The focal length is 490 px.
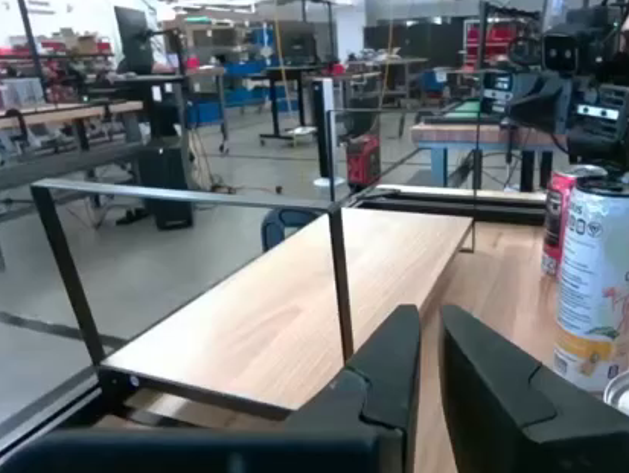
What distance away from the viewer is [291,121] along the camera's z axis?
5325 mm

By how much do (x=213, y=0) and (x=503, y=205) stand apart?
451.3cm

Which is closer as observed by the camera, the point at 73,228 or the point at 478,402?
the point at 478,402

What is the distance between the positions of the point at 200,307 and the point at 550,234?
0.36 m

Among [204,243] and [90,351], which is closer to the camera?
[90,351]

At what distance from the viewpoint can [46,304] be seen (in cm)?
250.4

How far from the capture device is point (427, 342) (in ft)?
1.43

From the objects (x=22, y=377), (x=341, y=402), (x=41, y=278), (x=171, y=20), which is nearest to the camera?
(x=341, y=402)

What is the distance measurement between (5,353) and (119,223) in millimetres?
1808

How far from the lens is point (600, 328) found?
0.994ft

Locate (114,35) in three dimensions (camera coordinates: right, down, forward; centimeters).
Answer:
(-163.1, -166.3, 437.2)

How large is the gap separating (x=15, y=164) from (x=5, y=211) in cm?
39.5

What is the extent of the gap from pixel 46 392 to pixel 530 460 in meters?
2.06

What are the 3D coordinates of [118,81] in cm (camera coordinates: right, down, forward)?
(-146.8, -117.3, 399.4)

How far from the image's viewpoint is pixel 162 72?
4447 mm

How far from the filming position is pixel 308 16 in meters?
4.45

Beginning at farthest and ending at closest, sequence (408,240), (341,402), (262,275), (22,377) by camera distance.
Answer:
(22,377) → (408,240) → (262,275) → (341,402)

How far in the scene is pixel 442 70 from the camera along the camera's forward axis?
404.4cm

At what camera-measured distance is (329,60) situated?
4.47m

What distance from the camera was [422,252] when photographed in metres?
0.52

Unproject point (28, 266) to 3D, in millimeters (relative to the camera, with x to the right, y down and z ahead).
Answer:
(-1602, 171, 3038)

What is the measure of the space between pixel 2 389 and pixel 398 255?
6.044ft
